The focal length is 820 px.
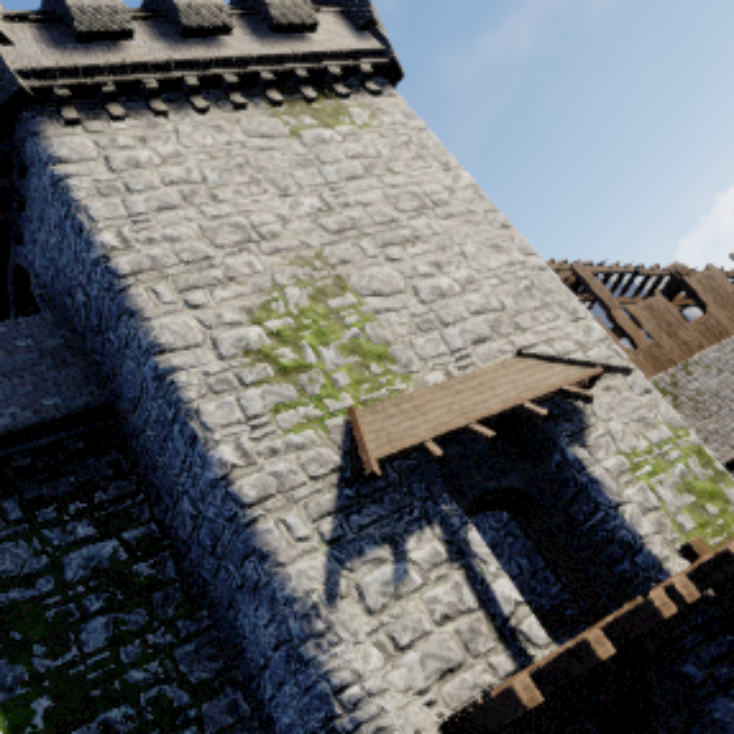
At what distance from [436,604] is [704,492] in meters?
6.56

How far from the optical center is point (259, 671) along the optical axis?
12.2 meters

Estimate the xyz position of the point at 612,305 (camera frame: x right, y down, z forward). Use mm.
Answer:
(6747, -1748, 23439)

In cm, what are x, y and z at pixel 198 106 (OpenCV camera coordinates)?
(-382, -584, 1793)

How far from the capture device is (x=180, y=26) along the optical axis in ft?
61.4

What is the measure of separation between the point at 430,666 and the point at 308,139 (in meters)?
12.0

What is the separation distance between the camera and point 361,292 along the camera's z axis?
53.6 feet

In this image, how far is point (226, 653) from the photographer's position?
14.1 meters

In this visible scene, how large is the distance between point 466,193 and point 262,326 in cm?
728

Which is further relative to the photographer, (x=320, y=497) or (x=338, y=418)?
(x=338, y=418)

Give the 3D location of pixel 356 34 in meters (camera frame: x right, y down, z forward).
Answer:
(-0.35, -8.85, 21.64)

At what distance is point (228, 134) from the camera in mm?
18010

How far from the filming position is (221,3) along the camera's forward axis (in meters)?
19.4

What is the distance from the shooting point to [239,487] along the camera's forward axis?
12737 millimetres

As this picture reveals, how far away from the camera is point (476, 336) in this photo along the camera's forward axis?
54.9 feet

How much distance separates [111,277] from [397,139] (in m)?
8.73

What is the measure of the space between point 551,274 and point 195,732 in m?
12.0

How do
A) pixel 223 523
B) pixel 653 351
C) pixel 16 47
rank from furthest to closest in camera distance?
1. pixel 653 351
2. pixel 16 47
3. pixel 223 523

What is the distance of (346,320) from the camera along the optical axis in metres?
15.7

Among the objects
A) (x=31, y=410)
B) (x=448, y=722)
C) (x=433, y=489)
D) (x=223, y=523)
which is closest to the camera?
(x=448, y=722)

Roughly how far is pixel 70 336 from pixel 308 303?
197 inches

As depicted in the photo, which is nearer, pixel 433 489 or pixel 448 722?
pixel 448 722

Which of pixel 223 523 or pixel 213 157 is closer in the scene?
pixel 223 523
